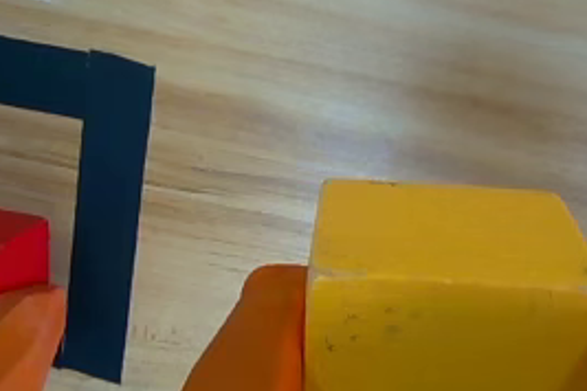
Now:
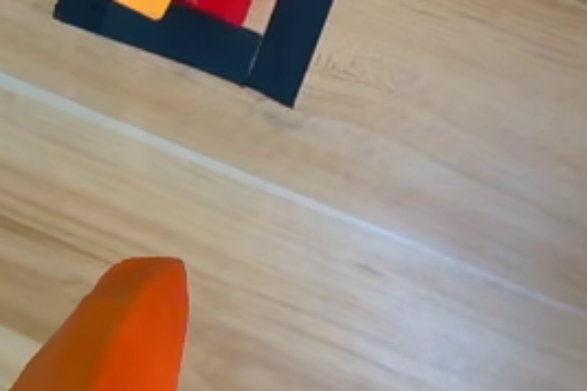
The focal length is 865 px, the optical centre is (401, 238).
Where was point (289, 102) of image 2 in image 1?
[115, 378]
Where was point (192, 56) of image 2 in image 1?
out of view
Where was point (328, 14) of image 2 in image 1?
[131, 283]
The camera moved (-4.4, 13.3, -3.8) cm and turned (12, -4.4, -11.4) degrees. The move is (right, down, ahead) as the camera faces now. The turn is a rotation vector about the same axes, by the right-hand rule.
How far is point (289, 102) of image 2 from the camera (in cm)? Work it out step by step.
Same point in image 1: (115, 378)
Lens distortion: small
Corrected for the turn = (115, 378) rotated by (-12, 4.4, 11.4) degrees = (134, 510)
Shift in y = 510 - 102 = 408 px
Pixels from centre = 510 - 238 = 272 px
Depth = (focal length × move down - pixels from centre × move ahead) / shift = (865 × 13.3 - 272 × (-3.8)) / 408 = (11504.5 - (-1033.6)) / 408 = 12538.1 / 408 = 30.7 cm
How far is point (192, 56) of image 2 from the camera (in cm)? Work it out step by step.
Same point in image 1: out of view, so can't triangulate
Depth by eye ≈ 31.3 cm
